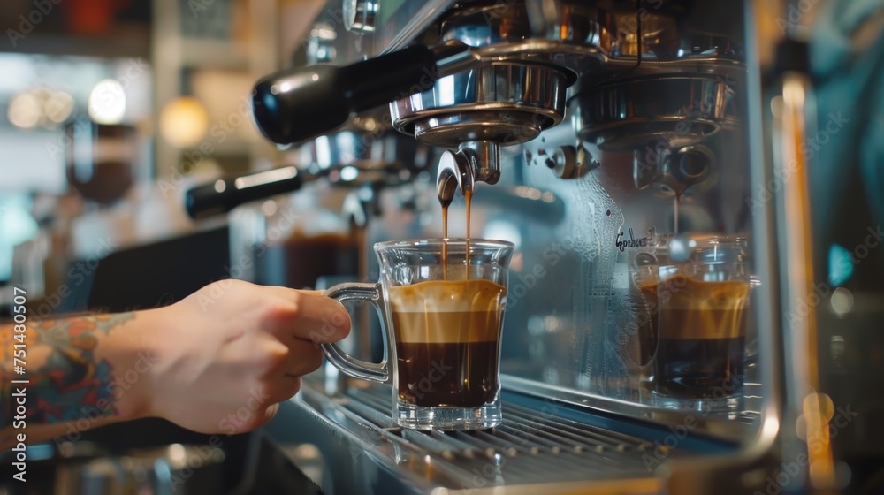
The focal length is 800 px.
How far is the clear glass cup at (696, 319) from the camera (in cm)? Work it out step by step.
Edges: (707, 234), (701, 403)
True span ≈ 10.1 cm
Apparent span = √((707 - 701)² + (403 - 234)²) = 169 px
Distance = focal length × true span / apparent span = 800 × 10.1 / 169 = 47.8 cm
